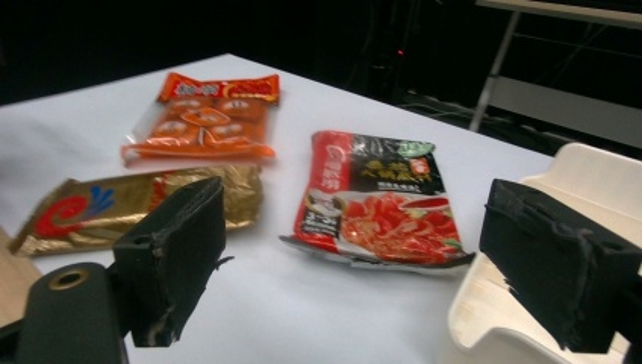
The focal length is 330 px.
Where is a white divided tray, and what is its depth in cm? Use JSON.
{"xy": [591, 179], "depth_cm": 28.2}
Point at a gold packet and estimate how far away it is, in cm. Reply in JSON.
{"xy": [88, 211], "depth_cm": 27.2}
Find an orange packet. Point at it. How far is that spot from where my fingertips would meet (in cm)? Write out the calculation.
Where the fingertips would meet: at (346, 200), depth: about 11.2 cm
Orange packet: at (259, 88), depth: about 54.5 cm
Forward = object depth - fingertip depth = 54.5 - 11.2 = 43.3 cm
Right of the fingertips: about -10.9 cm
Down from the fingertips: about -16.0 cm
Distance = sqrt(forward^2 + right^2 + down^2) = sqrt(43.3^2 + (-10.9)^2 + (-16.0)^2) = 47.4 cm
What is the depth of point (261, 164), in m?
0.390
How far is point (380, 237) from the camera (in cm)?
27.1
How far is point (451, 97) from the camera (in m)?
2.207
